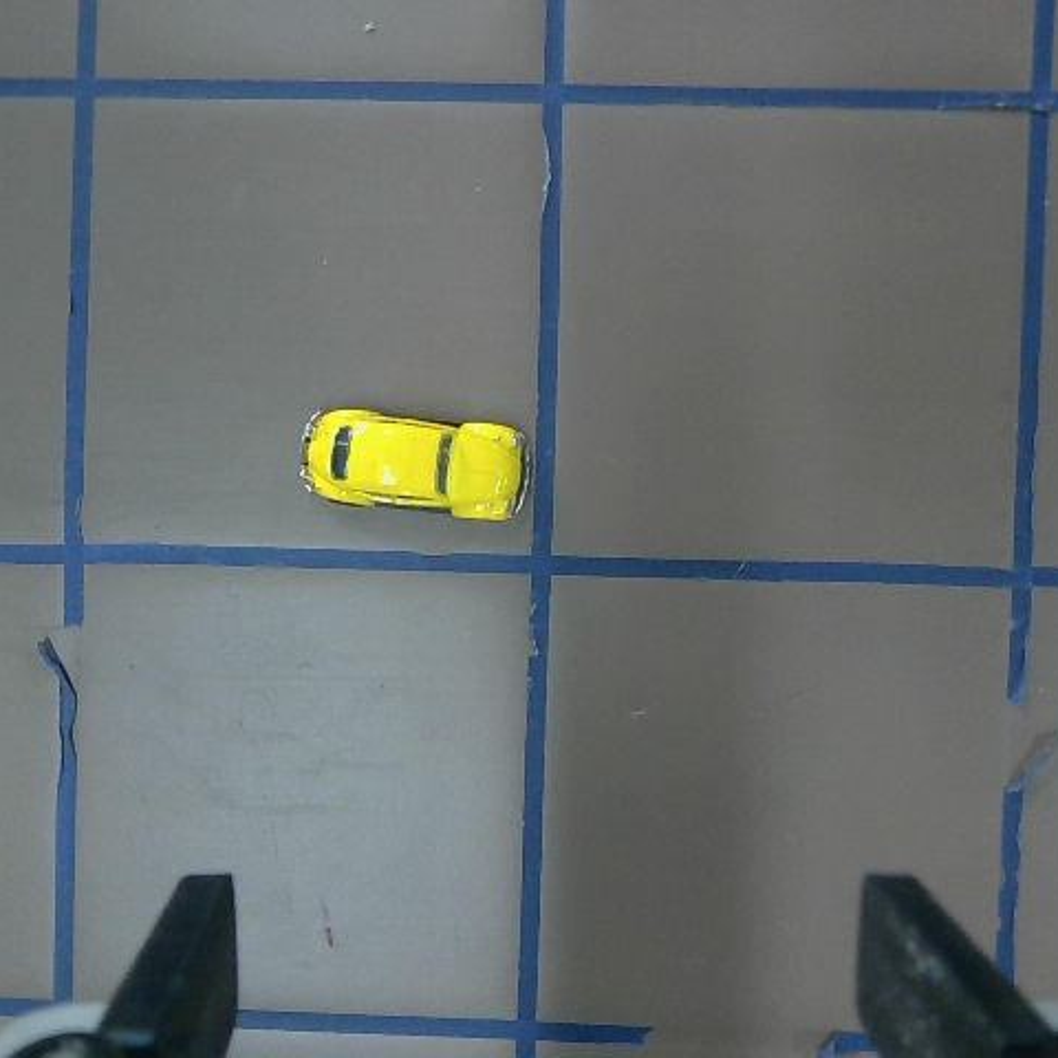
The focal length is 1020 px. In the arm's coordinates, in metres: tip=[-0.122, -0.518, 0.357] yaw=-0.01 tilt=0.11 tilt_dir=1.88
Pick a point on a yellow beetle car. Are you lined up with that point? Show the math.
Yellow beetle car: pixel (362, 457)
Where the gripper would land: (510, 641)
Error right in the image ≈ -0.071 m
Error up in the image ≈ 0.094 m
Image right, in the arm's axes = (cos(yaw), sin(yaw)) = (cos(-0.01), sin(-0.01)) = (1.000, -0.010)
Image up, in the arm's axes = (-sin(yaw), cos(yaw)) = (0.010, 1.000)
Move = error right * image right + error up * image up = -0.071 * (1.000, -0.010) + 0.094 * (0.010, 1.000) = (-0.070, 0.095) m
New position = tip + move = (-0.122, -0.518) + (-0.070, 0.095) = (-0.192, -0.423) m
Length of the move = sqrt((-0.070)^2 + 0.095^2) = 0.118 m
Lined up (within 0.02 m)? 0.118 >= 0.02, so no
